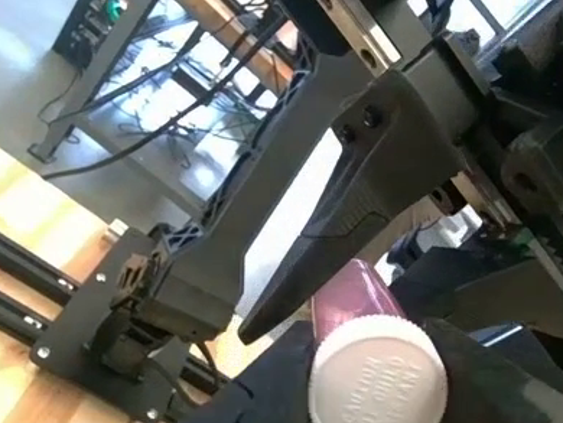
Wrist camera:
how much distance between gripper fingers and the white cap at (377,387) approx. 2.7 cm
